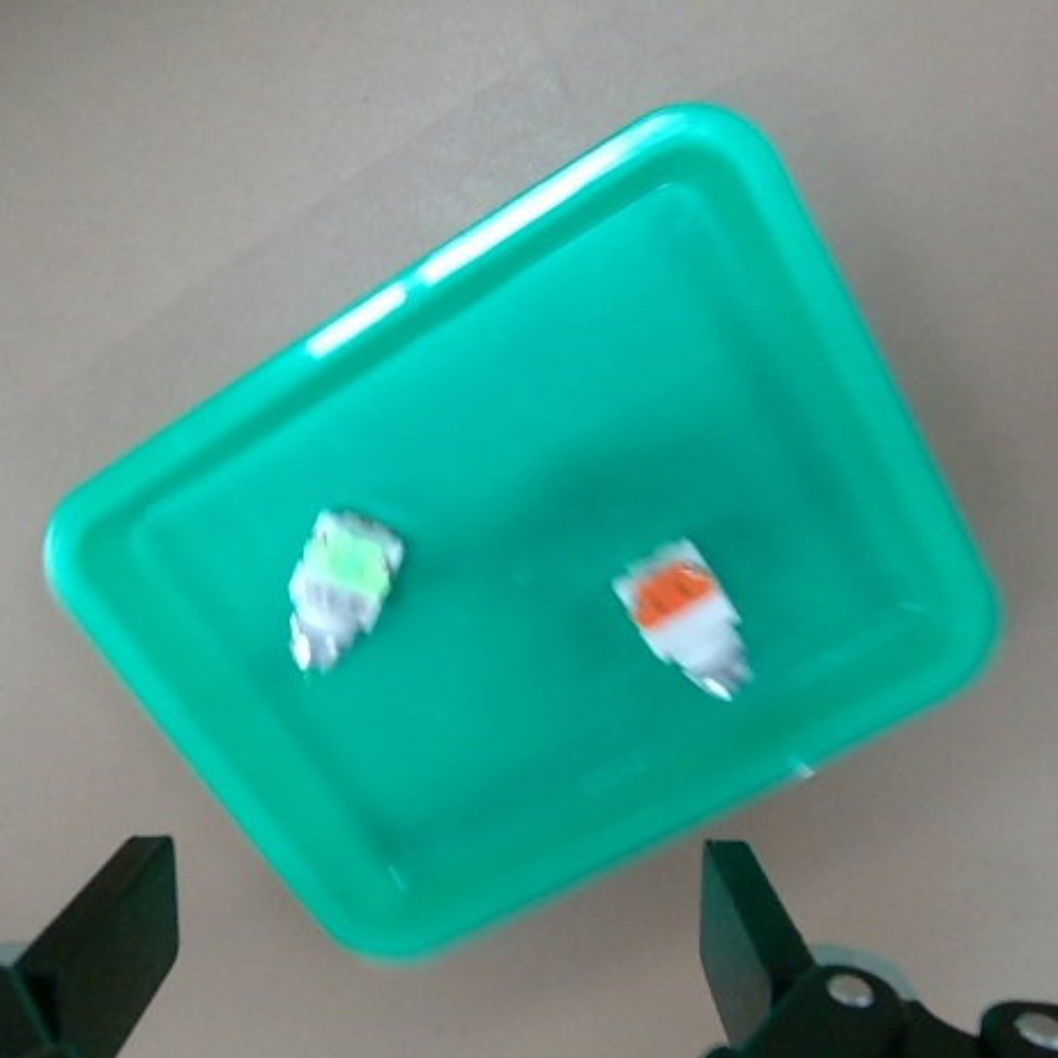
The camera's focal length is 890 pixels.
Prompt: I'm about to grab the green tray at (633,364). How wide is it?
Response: About 32.7 cm

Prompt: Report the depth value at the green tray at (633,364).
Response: About 36.3 cm

